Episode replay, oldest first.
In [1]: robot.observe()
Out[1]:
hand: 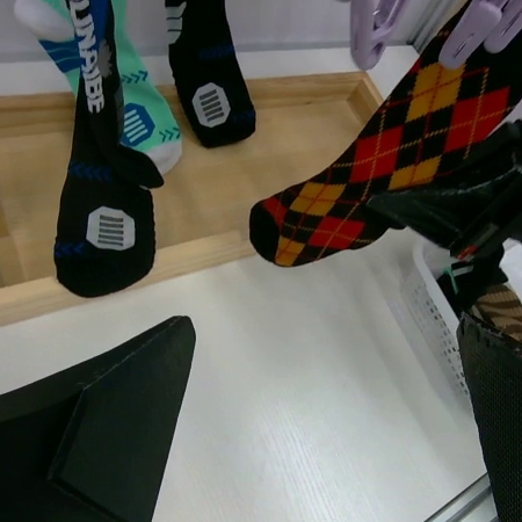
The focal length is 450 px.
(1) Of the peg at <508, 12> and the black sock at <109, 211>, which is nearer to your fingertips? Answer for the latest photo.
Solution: the peg
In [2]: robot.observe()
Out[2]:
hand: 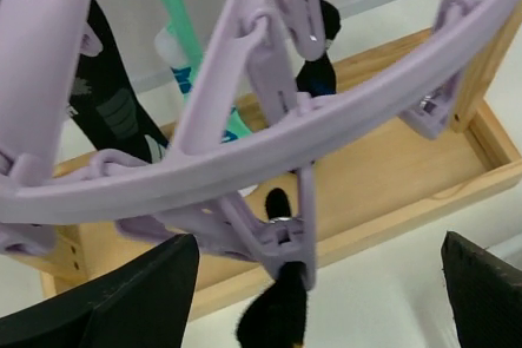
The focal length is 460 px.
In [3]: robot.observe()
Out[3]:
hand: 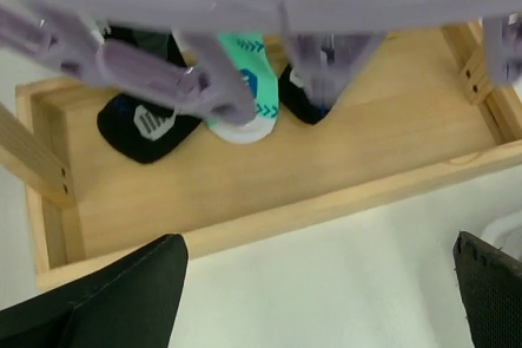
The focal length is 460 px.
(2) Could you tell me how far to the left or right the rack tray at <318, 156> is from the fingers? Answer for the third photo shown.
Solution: 0.4 cm to the right
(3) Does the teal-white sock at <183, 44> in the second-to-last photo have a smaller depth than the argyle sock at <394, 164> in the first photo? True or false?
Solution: false
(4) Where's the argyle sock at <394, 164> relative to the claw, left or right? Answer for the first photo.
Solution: right
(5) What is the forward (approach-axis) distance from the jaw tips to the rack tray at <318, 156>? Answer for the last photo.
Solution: 30.9 cm
